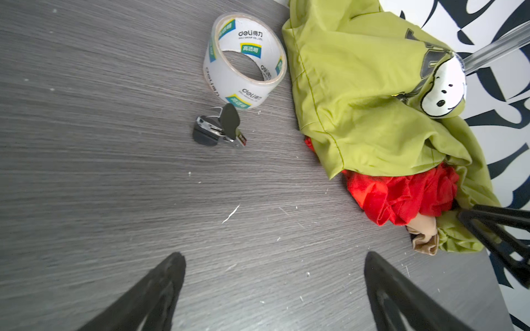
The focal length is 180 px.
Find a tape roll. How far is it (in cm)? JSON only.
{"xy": [240, 33], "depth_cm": 22.6}
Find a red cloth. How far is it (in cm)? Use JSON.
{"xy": [392, 199], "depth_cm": 28.2}
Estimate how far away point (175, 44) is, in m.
0.214
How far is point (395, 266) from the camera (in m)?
0.294
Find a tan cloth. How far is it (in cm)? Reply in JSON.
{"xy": [422, 225], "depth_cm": 30.5}
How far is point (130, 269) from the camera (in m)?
0.144
